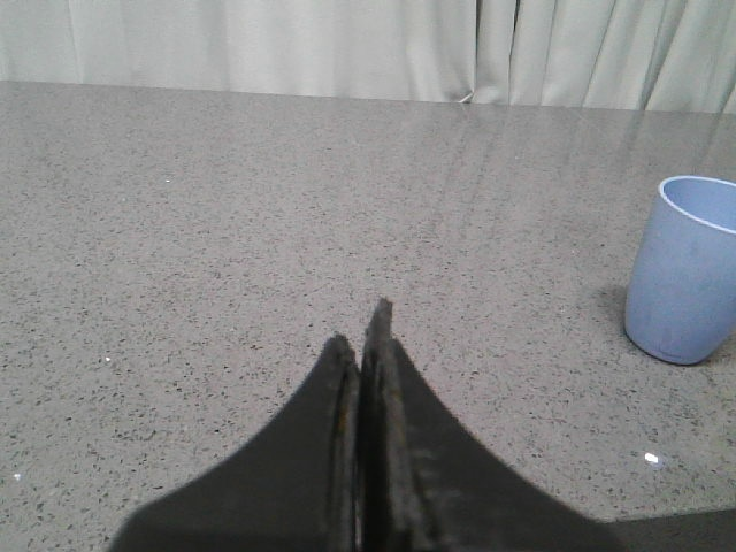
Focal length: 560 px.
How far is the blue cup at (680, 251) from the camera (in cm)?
35.9
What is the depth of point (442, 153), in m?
0.647
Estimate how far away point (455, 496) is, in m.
0.062
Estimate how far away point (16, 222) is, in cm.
44.2
